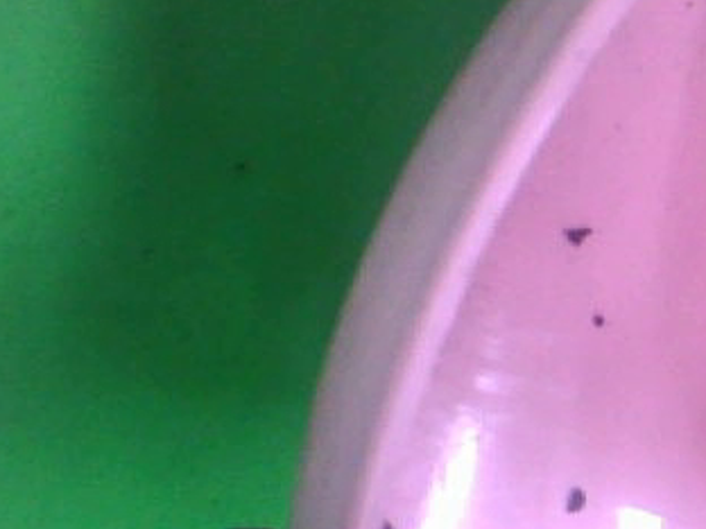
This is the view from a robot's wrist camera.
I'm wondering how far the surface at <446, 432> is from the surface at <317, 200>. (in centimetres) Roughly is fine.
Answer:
roughly 4 centimetres
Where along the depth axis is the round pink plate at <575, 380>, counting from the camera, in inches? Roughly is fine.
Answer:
roughly 5 inches
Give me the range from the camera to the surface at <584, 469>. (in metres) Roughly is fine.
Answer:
roughly 0.13 metres
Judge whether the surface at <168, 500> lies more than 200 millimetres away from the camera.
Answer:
no
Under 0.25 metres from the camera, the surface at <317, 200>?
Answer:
yes
